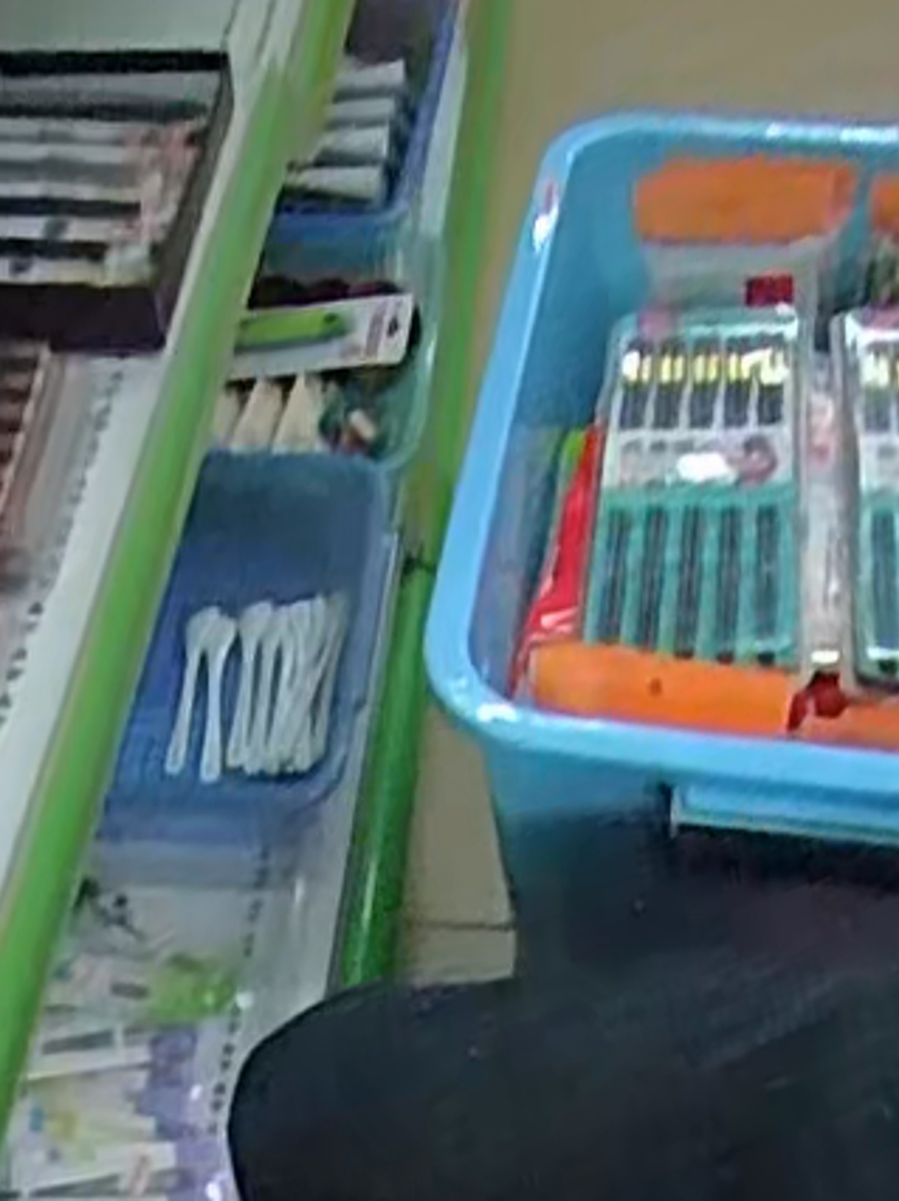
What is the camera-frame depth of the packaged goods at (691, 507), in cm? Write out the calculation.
Edges: (700, 307), (693, 658)
Physical size across the view: about 18.7 cm
Size in the image = sqrt((700 - 693)^2 + (658 - 307)^2) = 351 px
Focal length: about 1650 px
Depth = focal length * physical size / size in the image = 1650 * 18.7 / 351 = 87.9 cm
